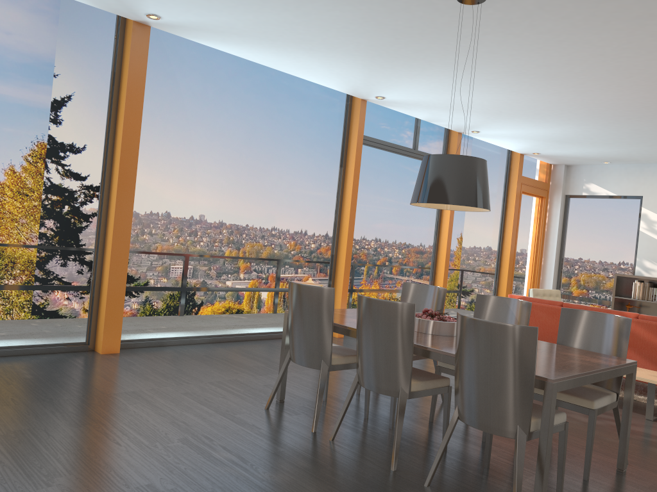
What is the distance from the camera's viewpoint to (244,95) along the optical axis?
21.1 ft

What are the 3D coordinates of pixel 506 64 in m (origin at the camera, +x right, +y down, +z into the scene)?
(1.73, -1.72, 5.53)

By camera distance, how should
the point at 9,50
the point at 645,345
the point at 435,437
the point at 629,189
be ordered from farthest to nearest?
the point at 629,189 > the point at 645,345 > the point at 9,50 > the point at 435,437

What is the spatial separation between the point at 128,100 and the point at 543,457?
14.9 ft

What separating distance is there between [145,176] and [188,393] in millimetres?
2386

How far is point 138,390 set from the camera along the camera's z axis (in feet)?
14.2

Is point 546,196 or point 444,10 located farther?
point 546,196

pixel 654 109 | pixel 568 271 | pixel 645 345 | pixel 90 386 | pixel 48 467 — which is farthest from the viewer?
pixel 568 271

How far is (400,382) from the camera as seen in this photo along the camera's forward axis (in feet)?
11.2

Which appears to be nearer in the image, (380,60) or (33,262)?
(33,262)

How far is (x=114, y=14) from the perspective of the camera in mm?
5388

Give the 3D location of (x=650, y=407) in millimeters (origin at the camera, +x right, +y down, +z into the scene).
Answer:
(2776, 1432, 4898)

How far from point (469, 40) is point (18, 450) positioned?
178 inches

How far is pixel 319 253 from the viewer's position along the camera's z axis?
739 cm

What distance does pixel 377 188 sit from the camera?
8.06 m

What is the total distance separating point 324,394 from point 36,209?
3016 millimetres

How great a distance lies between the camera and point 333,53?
225 inches

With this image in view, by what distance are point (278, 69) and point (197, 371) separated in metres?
3.47

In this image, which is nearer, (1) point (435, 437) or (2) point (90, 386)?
(1) point (435, 437)

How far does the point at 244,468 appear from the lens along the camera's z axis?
311 cm

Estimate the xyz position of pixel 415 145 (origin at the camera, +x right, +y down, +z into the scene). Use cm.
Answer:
(130, -144, 852)

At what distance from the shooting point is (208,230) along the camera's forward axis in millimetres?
6253

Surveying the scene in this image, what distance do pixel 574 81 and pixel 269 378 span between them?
4.25 m
